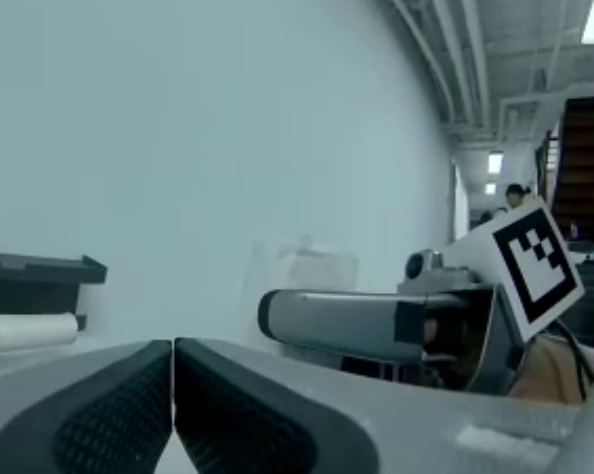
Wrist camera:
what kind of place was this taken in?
It's indoors, in a room with pipes along the ceiling and bright ceiling lights.
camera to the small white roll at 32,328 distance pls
27.9 cm.
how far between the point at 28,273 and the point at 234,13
72.5 cm.
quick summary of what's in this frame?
A wrist-view shot with dark textured gripper fingers at the bottom, a pale wall behind, a grey device beside a black-and-white square marker on the right, and a white roll at the left edge.
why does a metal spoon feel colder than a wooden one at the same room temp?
Metal conducts heat away from your hand faster than wood does.
